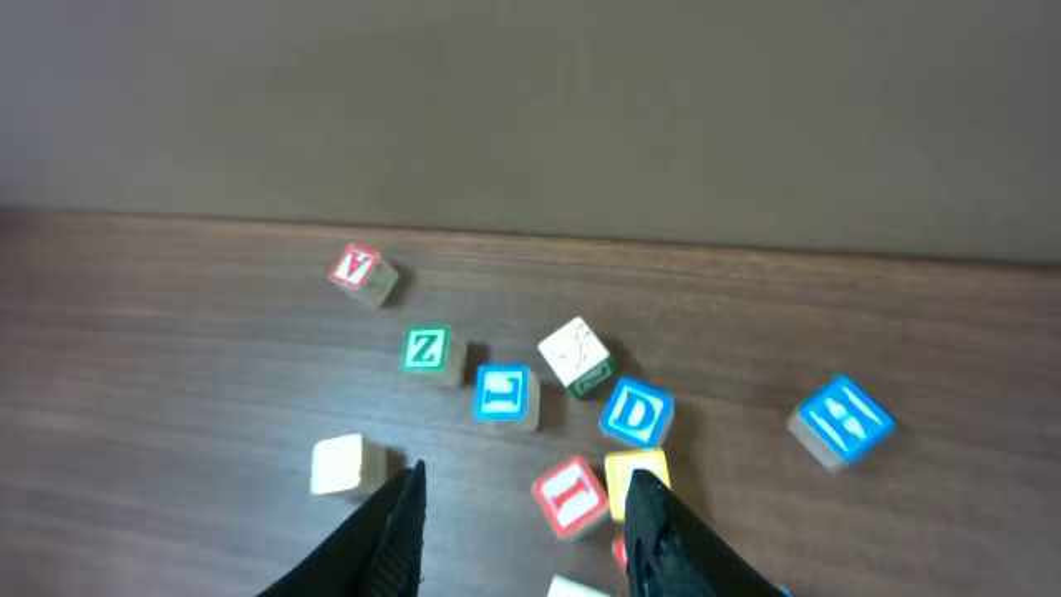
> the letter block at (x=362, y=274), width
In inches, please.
about 1.6 inches
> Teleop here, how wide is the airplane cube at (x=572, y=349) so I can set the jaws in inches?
about 1.2 inches
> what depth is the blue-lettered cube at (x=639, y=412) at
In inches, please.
about 10.8 inches
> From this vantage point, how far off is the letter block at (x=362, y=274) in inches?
about 14.2 inches
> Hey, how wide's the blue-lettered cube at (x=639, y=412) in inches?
about 1.3 inches
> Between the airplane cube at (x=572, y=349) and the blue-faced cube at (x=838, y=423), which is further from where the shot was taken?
the airplane cube
